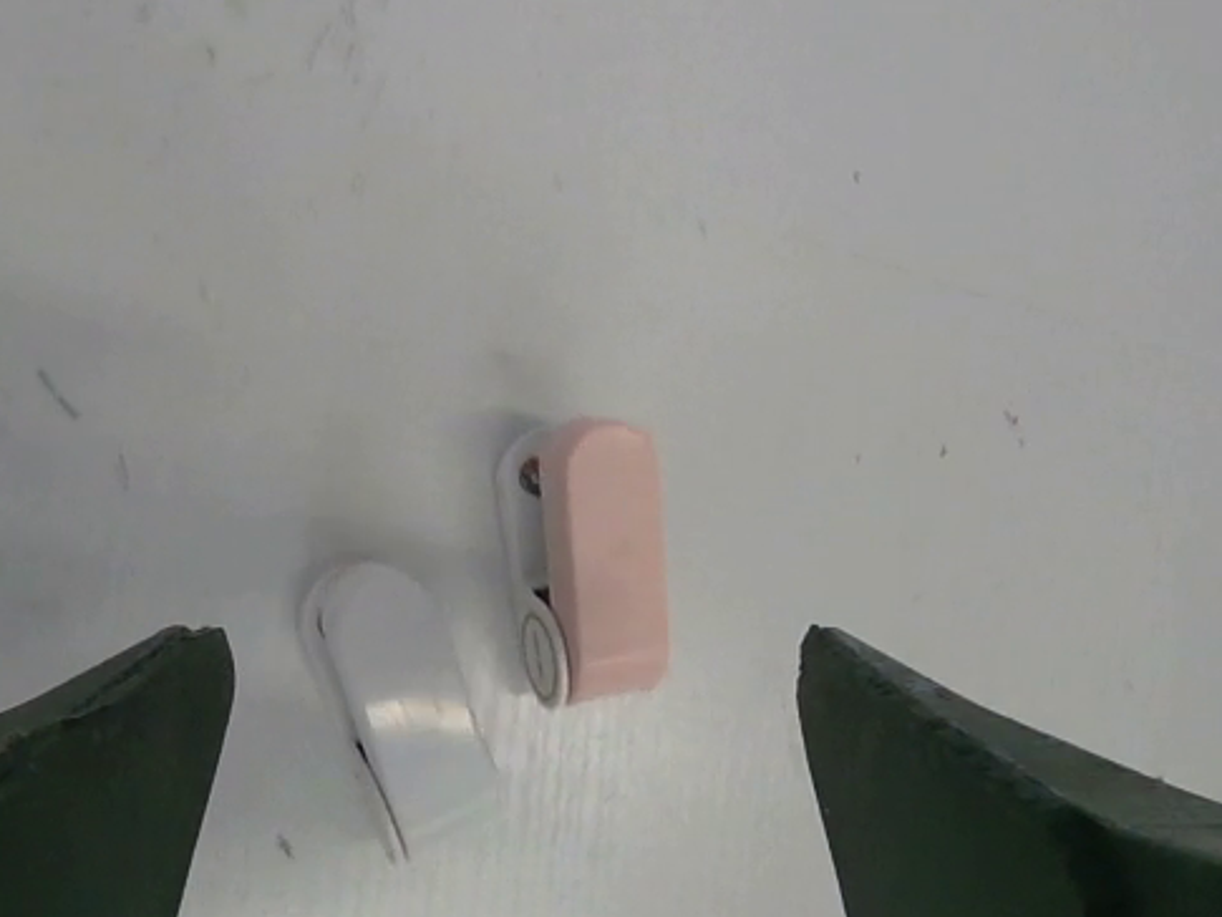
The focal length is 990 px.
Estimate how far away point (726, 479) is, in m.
0.26
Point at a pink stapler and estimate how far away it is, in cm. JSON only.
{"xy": [575, 484], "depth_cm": 20.8}
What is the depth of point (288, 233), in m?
0.23
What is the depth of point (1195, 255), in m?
0.32
